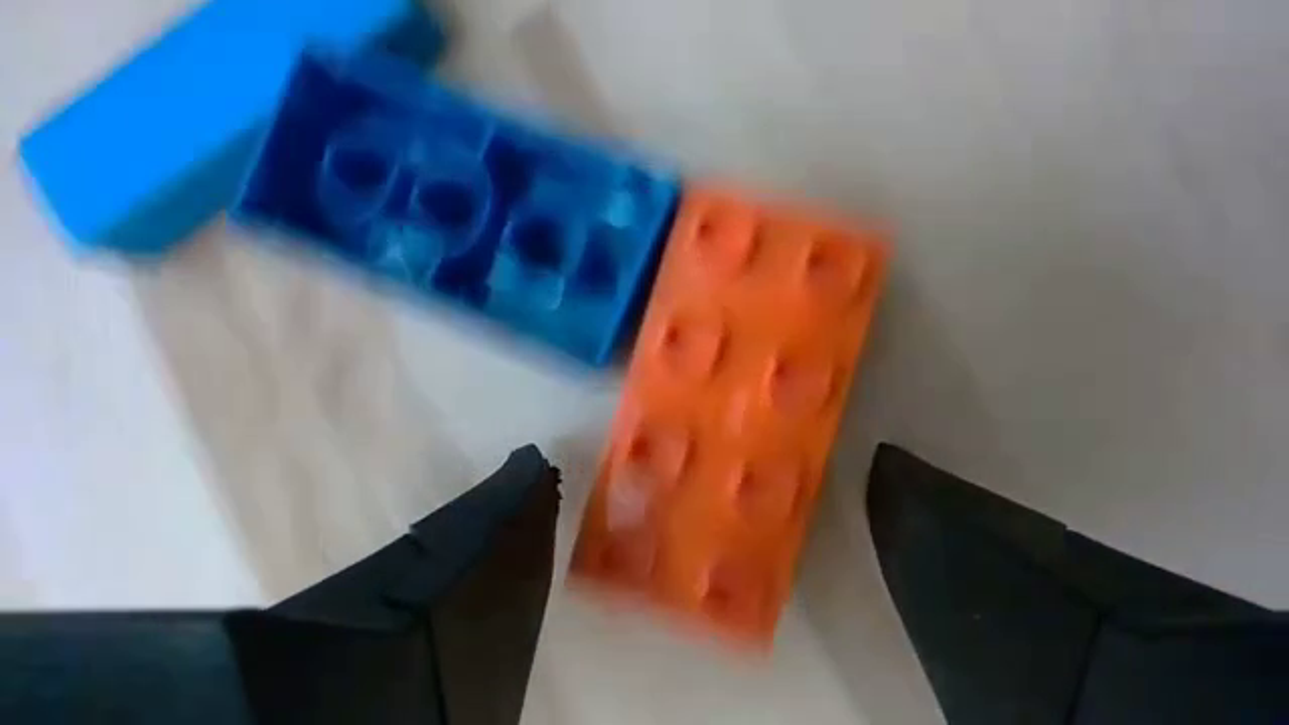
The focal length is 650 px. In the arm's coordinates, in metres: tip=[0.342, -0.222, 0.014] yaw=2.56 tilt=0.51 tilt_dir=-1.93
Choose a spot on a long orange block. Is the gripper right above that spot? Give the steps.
Long orange block: at (754, 331)
Spot straight below the gripper: (710, 482)
Offset right in the image ≈ 0.007 m
Offset up in the image ≈ 0.022 m
Image right, in the arm's axes = (cos(yaw), sin(yaw)) = (cos(2.56), sin(2.56)) = (-0.836, 0.549)
Image up, in the arm's axes = (-sin(yaw), cos(yaw)) = (-0.549, -0.836)
Move = offset right × image right + offset up × image up = 0.007 × (-0.836, 0.549) + 0.022 × (-0.549, -0.836) = (-0.018, -0.015) m
New position = tip + move = (0.342, -0.222) + (-0.018, -0.015) = (0.324, -0.237) m
Length of the move = √((-0.018)² + (-0.015)²) = 0.023 m
Lined up (within 0.02 m)? 0.023 ≥ 0.02, so no
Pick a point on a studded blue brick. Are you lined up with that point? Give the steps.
Studded blue brick: at (504, 218)
Spot straight below the gripper: (710, 482)
Offset right in the image ≈ -0.029 m
Offset up in the image ≈ 0.039 m
Image right, in the arm's axes = (cos(yaw), sin(yaw)) = (cos(2.56), sin(2.56)) = (-0.836, 0.549)
Image up, in the arm's axes = (-sin(yaw), cos(yaw)) = (-0.549, -0.836)
Move = offset right × image right + offset up × image up = -0.029 × (-0.836, 0.549) + 0.039 × (-0.549, -0.836) = (0.003, -0.049) m
New position = tip + move = (0.342, -0.222) + (0.003, -0.049) = (0.345, -0.271) m
Length of the move = √(0.003² + (-0.049)²) = 0.049 m
Lined up (within 0.02 m)? 0.049 ≥ 0.02, so no
